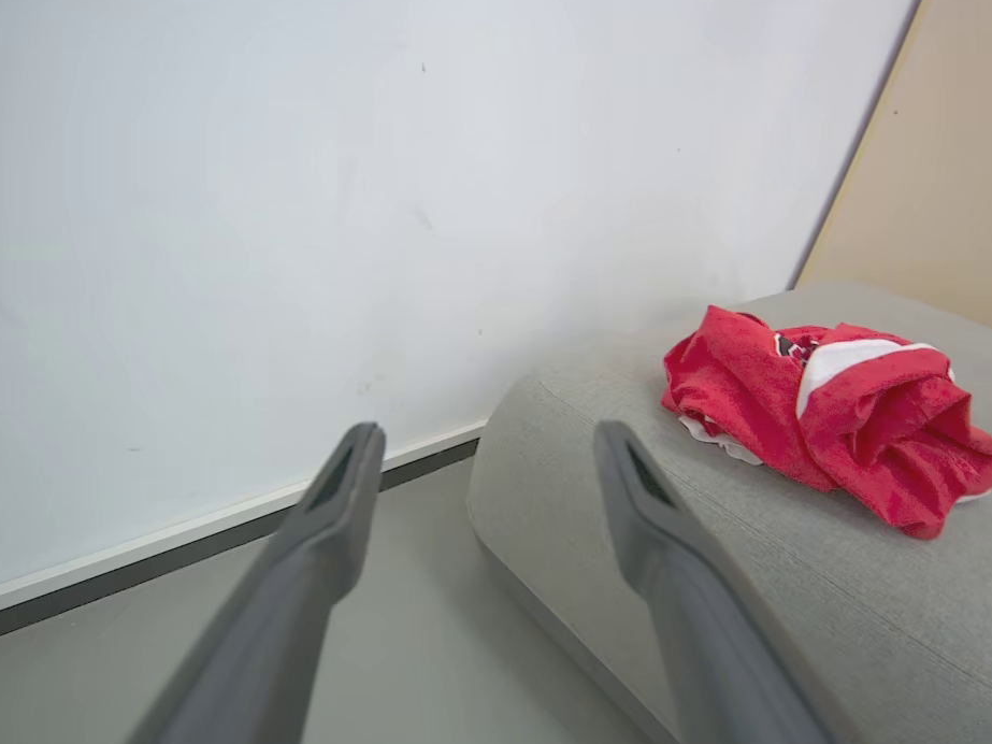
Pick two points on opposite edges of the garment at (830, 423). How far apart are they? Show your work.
True span ~ 13.7 cm
Opposite edges: (805, 482), (872, 330)
Apparent span = sqrt((872 - 805)**2 + (482 - 330)**2) = 166 px
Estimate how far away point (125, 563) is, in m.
0.604
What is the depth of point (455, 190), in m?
0.660
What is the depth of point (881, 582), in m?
0.375
